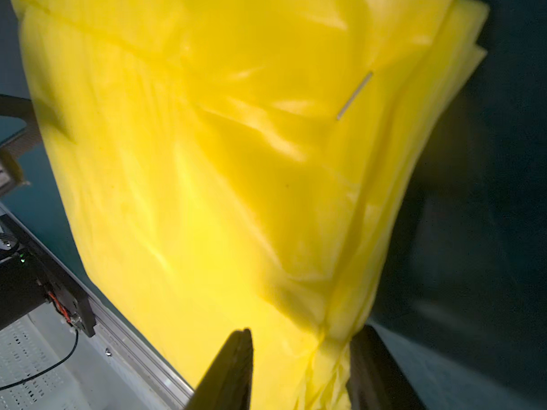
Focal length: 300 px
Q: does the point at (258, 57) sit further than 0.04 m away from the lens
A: Yes.
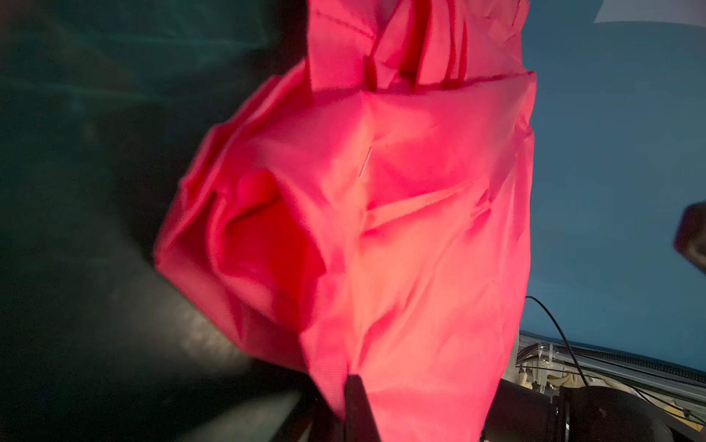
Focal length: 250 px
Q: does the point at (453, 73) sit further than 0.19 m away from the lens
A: No.
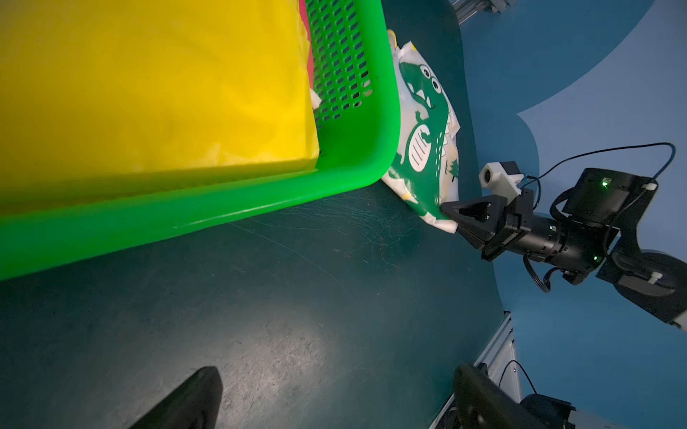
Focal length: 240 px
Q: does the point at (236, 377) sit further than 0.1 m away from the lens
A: Yes.
